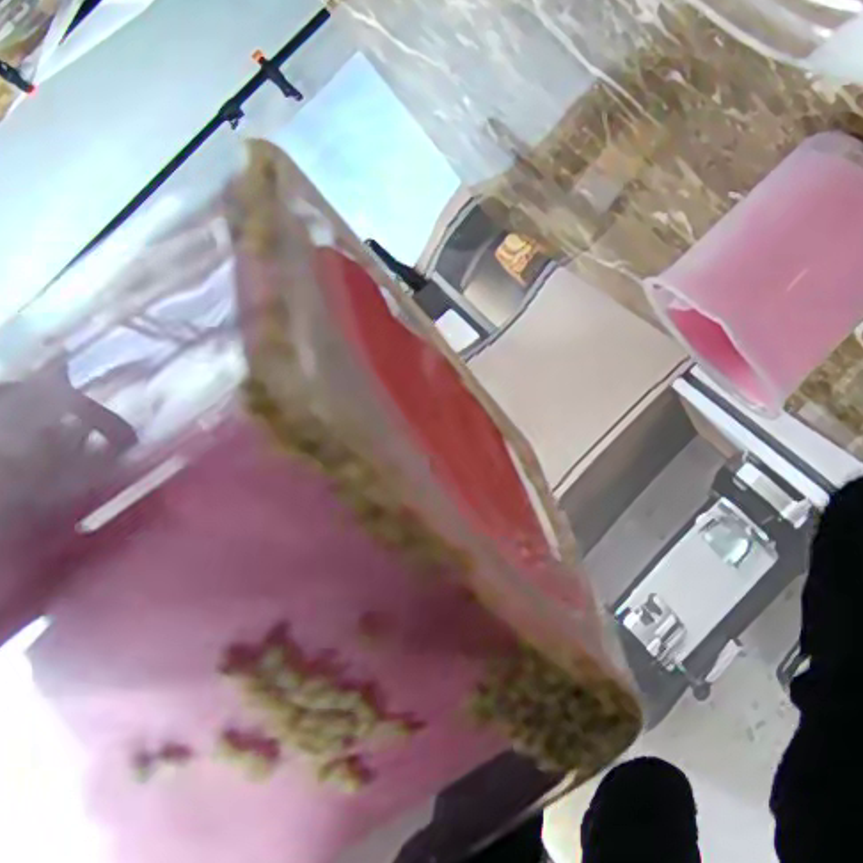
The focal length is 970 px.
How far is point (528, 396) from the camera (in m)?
0.918
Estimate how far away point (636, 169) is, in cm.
49.2
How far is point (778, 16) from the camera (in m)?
0.128
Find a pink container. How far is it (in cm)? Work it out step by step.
Location: (815, 245)
Endpoints: (737, 203), (853, 326)
Apparent size = √((853 − 737)² + (326 − 203)²) = 169 px
Physical size ≈ 5.5 cm
Distance from the camera = focal length × physical size ÷ apparent size = 970 × 5.5 ÷ 169 = 31.6 cm
